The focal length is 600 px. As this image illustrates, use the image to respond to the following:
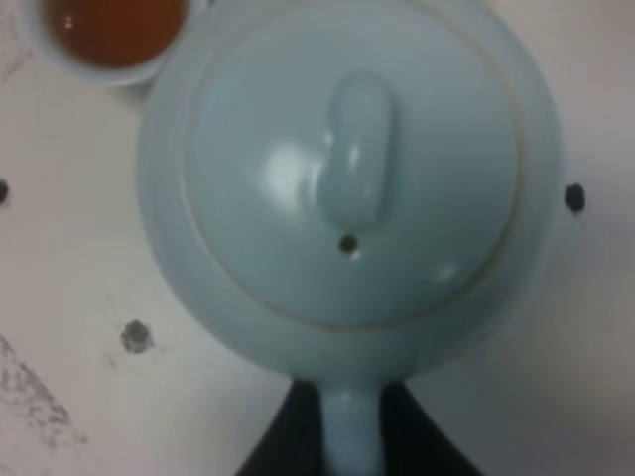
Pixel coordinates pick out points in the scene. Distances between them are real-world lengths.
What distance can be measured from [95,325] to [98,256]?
25 mm

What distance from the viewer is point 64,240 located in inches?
8.59

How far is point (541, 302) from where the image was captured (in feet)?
0.725

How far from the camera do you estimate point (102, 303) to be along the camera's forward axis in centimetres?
21.6

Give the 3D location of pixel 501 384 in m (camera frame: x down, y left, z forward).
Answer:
(0.051, -0.067, 0.217)

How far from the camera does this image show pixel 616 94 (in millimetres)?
232

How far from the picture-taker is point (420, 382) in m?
0.216

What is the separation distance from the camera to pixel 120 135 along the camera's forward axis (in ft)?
0.731

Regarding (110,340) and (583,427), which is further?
(110,340)

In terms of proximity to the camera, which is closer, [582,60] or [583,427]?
[583,427]

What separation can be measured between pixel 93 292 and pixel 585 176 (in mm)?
187

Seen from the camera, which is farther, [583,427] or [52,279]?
[52,279]

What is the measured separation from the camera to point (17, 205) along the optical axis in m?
0.219

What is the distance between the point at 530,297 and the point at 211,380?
4.72 inches

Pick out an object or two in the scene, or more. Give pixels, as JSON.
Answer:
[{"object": "handle", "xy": [349, 436]}, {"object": "lid", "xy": [356, 160]}]

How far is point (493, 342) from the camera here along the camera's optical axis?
218mm

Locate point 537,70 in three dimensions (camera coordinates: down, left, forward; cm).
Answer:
(-6.3, -8.0, 22.0)
